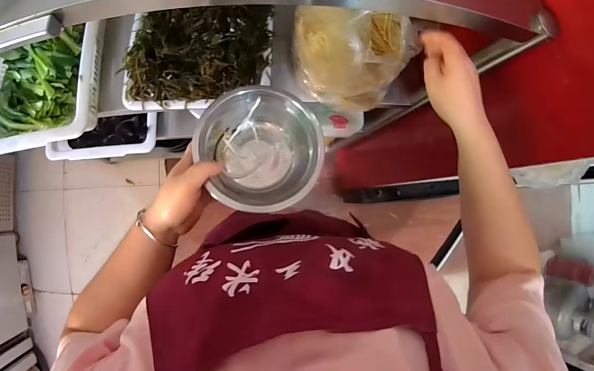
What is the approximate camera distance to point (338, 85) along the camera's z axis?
1.742 ft

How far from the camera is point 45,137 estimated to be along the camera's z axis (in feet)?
1.396

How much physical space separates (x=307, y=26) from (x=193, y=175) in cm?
33.5

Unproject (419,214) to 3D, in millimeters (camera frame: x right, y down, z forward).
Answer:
(605, 140, 1544)

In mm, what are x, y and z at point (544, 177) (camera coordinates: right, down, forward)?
(505, -16, 536)

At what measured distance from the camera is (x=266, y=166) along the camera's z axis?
1.447 ft

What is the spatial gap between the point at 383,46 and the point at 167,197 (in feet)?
1.368

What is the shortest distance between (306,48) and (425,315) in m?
0.444

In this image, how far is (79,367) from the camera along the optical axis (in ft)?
0.606

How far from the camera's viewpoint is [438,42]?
348 mm

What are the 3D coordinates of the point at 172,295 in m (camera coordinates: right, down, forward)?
(-0.102, 0.090, 0.246)

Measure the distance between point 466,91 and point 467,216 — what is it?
15.0 cm

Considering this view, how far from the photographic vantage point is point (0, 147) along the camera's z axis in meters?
0.400

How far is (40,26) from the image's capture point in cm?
20.2

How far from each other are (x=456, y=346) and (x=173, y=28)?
0.525 m

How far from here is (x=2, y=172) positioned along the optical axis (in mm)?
1018

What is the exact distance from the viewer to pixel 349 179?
1528 millimetres
